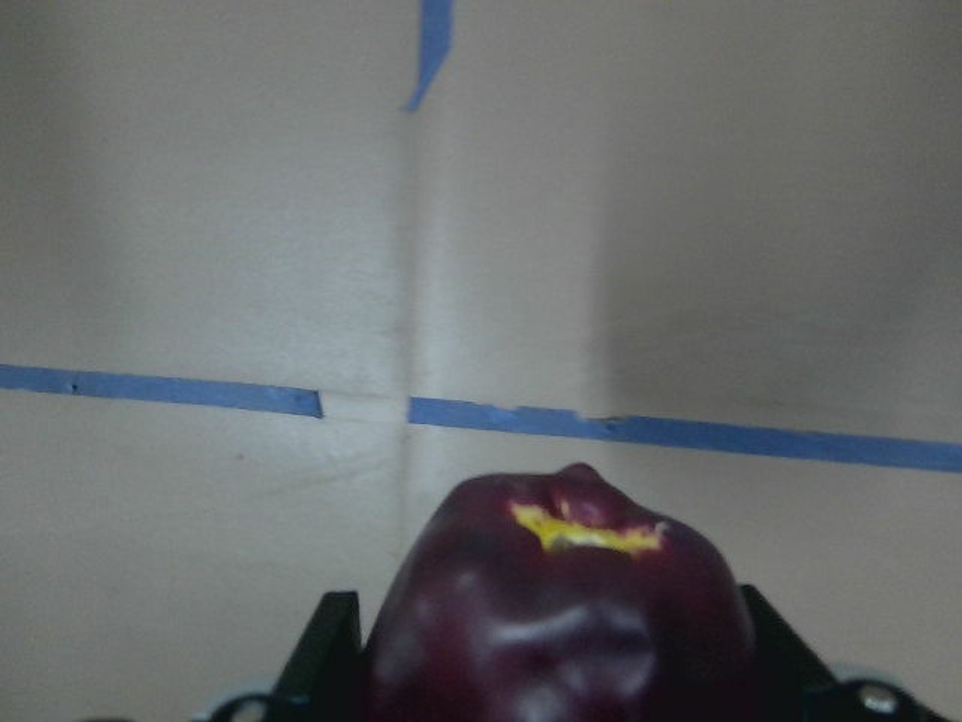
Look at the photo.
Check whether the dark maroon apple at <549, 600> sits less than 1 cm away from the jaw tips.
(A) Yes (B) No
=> B
